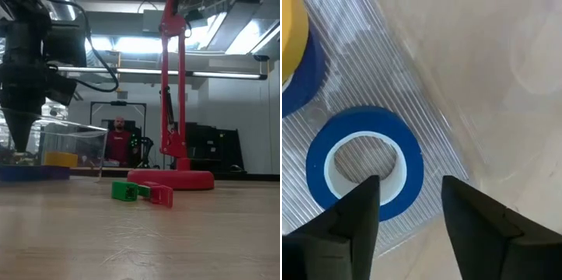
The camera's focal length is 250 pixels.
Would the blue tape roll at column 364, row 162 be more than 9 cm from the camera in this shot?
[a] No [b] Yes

[b] Yes

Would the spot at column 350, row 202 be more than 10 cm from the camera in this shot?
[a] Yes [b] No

[b] No

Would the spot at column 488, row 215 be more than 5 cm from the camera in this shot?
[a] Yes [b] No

[a] Yes

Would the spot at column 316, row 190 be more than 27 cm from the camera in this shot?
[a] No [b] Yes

[a] No

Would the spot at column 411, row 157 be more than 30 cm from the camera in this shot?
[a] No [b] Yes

[a] No

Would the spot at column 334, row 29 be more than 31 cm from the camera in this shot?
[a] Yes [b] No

[b] No

